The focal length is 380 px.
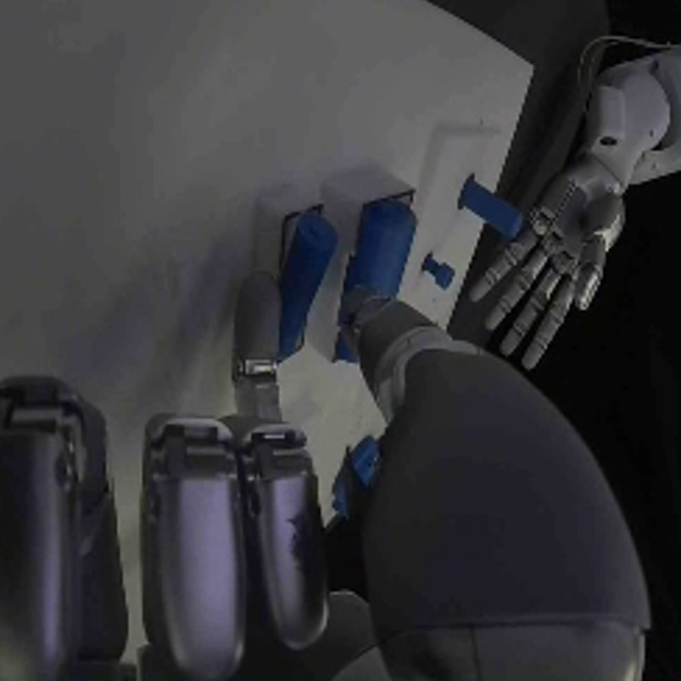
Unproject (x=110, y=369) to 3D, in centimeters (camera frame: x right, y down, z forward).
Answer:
(-7.3, 0.6, 10.5)

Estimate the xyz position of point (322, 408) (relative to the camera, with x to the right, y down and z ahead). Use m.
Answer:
(-0.012, 0.035, 0.239)

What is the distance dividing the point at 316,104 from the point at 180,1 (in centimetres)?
5.8

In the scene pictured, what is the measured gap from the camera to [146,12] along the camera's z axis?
0.231 feet

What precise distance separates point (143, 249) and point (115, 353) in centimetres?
2.8

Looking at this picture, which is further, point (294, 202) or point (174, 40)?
point (294, 202)

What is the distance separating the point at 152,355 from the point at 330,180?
0.282 feet

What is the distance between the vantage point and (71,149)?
71 mm

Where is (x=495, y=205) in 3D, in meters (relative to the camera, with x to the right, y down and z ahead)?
(0.100, -0.071, 0.227)

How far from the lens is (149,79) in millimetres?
79

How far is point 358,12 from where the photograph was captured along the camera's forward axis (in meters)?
0.118

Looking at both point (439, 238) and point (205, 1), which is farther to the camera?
point (439, 238)

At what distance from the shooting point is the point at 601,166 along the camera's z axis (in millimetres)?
329

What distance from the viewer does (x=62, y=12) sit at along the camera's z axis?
0.184 feet

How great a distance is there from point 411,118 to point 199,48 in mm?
114

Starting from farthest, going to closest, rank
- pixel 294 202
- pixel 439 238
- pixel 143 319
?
pixel 439 238, pixel 294 202, pixel 143 319

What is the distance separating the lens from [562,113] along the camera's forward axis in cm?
43.0

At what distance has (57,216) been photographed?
0.246 feet

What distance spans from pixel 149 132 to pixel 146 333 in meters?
0.051

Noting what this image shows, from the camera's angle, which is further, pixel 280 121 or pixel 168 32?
pixel 280 121

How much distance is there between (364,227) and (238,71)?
6.8 cm

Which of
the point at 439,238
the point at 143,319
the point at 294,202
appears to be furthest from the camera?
the point at 439,238

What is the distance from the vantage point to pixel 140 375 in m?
0.116
